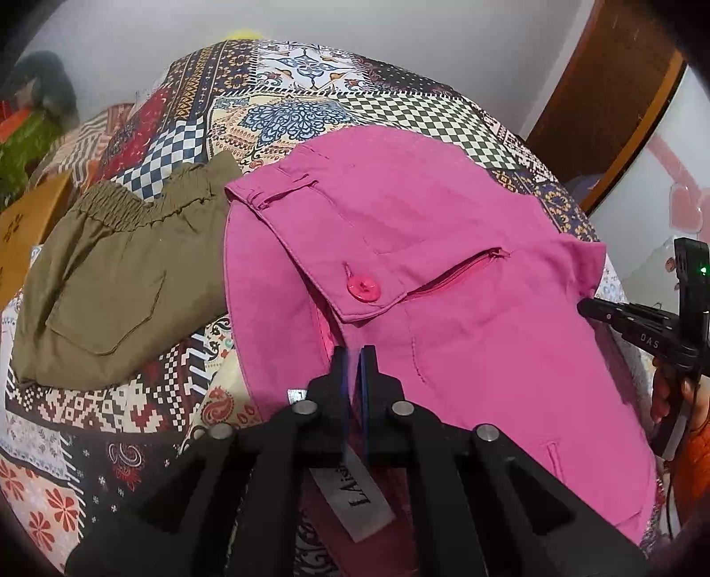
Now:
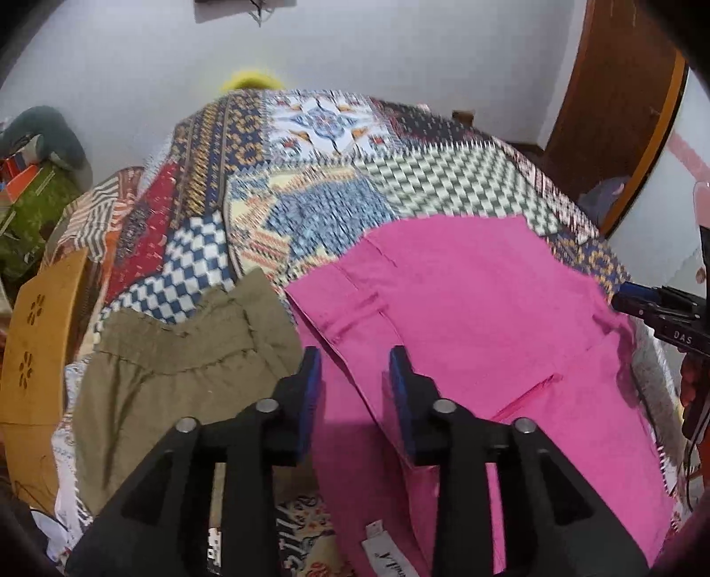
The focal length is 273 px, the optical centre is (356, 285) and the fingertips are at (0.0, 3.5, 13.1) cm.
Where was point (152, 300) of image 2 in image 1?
[128, 187]
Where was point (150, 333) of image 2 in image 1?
[121, 199]
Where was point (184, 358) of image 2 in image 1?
[146, 217]
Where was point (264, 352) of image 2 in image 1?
[218, 201]
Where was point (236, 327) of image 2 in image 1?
[199, 184]
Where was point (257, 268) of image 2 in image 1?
[227, 151]
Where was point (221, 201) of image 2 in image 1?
[205, 110]
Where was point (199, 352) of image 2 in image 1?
[160, 210]
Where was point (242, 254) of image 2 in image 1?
[216, 144]
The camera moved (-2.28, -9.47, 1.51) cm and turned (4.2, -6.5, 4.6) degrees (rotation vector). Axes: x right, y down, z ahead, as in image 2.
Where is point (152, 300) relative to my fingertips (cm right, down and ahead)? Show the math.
In image 1: (128, 187)
Lens distortion: too large to triangulate
Estimated depth ~ 24.3 cm
Right of the camera ~ -22.8 cm
Down from the camera ~ 1.7 cm
Offset = (right, down, depth) - fingertips = (-22.8, 1.7, 24.3) - (0.0, 3.5, 13.1) = (-22.8, -1.8, 11.2) cm
Between the fingers? no
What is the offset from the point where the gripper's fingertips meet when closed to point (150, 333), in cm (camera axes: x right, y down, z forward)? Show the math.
In image 1: (121, 199)
Lens distortion: too large to triangulate
Estimated depth ~ 19.4 cm
Right of the camera ~ -18.8 cm
Down from the camera ~ 4.3 cm
Offset = (right, down, depth) - fingertips = (-18.8, 4.3, 19.4) - (0.0, 3.5, 13.1) = (-18.8, 0.8, 6.3) cm
Between the fingers? no
